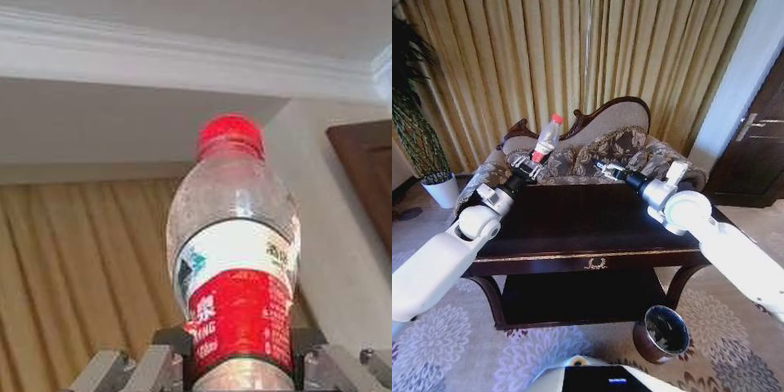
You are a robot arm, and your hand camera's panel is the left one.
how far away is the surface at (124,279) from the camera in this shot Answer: The distance from the camera to the surface at (124,279) is 216 cm.
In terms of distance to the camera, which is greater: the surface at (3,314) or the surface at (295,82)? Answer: Comparing the surface at (295,82) and the surface at (3,314), the more distant object is the surface at (295,82).
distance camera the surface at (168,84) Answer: In camera coordinates, the surface at (168,84) has a depth of 189 cm.
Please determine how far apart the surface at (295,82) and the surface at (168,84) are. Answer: The distance from the surface at (295,82) to the surface at (168,84) is 58 cm.
